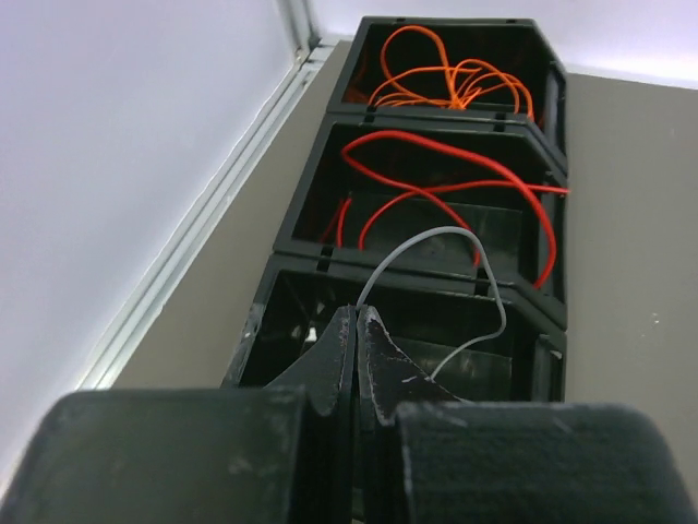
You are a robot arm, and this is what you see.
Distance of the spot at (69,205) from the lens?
32.3 cm

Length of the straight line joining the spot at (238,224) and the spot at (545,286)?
25.2 cm

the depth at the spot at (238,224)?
37.5 cm

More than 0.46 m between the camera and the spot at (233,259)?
no

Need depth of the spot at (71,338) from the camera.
34.4 cm

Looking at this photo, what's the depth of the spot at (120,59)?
32.6 cm

